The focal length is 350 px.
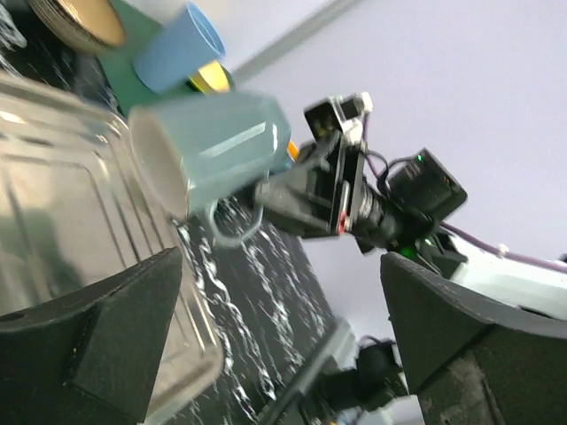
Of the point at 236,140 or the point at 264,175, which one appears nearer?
the point at 236,140

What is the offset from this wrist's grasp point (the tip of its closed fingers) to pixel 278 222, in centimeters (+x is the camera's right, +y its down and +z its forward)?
(-0.4, -1.3, 15.6)

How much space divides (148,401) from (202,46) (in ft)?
1.633

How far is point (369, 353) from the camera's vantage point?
1.821 ft

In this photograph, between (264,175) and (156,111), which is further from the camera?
(264,175)

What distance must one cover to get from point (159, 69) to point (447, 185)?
0.442m

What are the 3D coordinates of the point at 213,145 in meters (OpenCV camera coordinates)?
(-0.047, -0.046, 0.228)

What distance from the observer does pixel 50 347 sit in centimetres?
6.4

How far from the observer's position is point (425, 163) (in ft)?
1.102

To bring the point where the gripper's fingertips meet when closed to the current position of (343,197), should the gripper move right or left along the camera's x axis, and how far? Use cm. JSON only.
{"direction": "right", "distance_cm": 5.4}

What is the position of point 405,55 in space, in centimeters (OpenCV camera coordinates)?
(28.8, -38.4, 81.9)

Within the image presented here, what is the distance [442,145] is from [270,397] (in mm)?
653

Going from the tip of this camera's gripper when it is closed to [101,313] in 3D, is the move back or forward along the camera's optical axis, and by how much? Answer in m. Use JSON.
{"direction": "back", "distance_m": 0.066}

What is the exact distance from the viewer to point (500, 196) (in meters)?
0.761

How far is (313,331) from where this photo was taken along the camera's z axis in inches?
26.92

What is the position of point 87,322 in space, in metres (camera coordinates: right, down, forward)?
(-0.044, 0.024, 0.077)

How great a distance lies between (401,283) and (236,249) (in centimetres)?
46.3

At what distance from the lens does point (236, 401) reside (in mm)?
405

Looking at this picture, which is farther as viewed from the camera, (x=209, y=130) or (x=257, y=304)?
(x=257, y=304)

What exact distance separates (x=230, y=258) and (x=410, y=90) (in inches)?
23.60

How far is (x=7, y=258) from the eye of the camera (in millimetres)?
258

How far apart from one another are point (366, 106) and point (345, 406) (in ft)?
1.551

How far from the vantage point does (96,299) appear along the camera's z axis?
0.087 meters

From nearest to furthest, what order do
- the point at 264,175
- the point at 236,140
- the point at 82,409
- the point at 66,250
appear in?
the point at 82,409
the point at 236,140
the point at 264,175
the point at 66,250

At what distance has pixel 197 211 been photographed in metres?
0.247

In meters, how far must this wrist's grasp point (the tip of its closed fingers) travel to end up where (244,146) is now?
0.121

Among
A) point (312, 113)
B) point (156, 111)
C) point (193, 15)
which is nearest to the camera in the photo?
point (156, 111)
